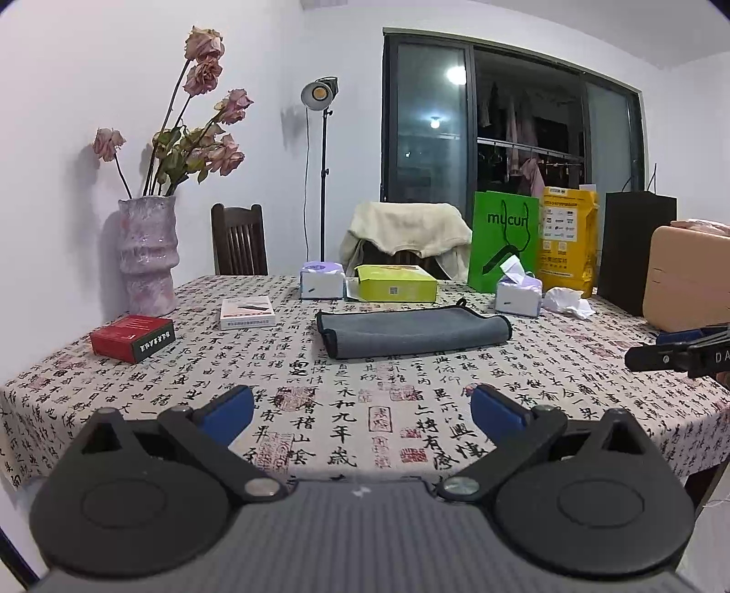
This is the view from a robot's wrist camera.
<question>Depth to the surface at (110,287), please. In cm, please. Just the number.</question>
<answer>56.4</answer>
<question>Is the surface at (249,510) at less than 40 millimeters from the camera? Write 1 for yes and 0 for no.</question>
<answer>0</answer>
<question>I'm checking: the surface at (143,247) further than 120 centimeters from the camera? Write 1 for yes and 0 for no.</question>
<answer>0</answer>
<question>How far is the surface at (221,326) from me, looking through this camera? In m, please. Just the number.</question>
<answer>0.546</answer>
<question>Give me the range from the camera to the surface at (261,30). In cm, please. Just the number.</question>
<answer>118.9</answer>
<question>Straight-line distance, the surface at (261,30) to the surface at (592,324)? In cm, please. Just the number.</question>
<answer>177.5</answer>
